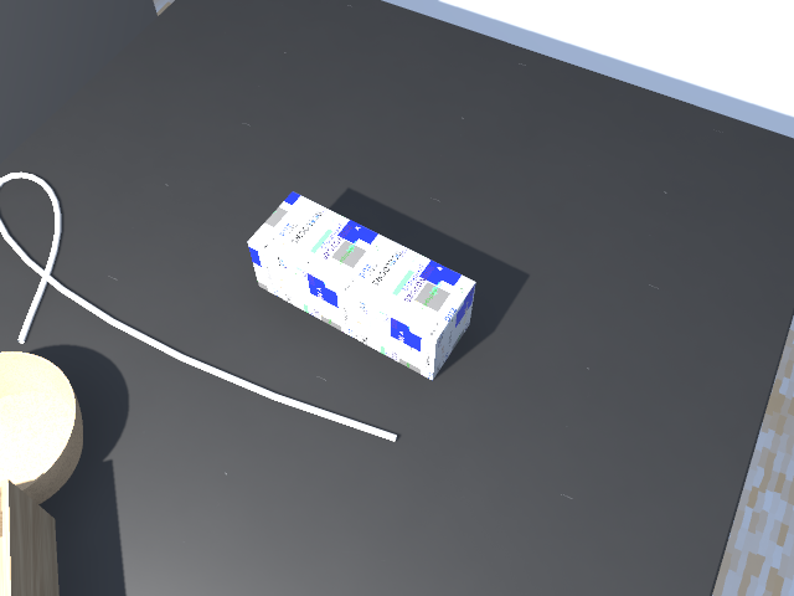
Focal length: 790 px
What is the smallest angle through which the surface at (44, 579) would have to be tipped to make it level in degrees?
about 90 degrees

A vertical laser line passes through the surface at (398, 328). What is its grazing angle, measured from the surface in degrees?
about 1 degree

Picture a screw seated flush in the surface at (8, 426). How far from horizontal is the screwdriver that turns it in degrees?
about 90 degrees

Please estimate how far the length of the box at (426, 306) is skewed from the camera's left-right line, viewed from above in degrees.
about 32 degrees

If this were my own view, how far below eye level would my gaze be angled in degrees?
about 57 degrees

